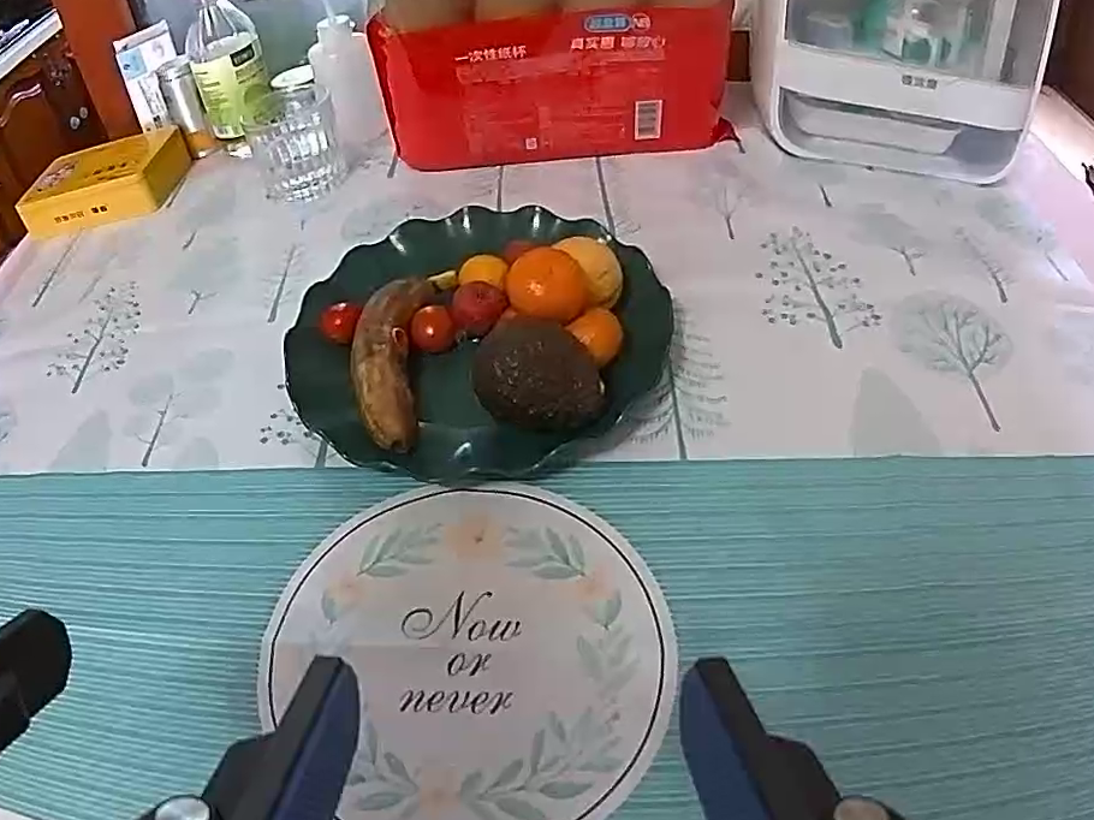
1. Suppose the arm on whichever side of the frame is closer handles the browned banana. Is that the left-side arm?
yes
2. If you were aiming the camera, would you swing it right or left to put the browned banana dead centre?
left
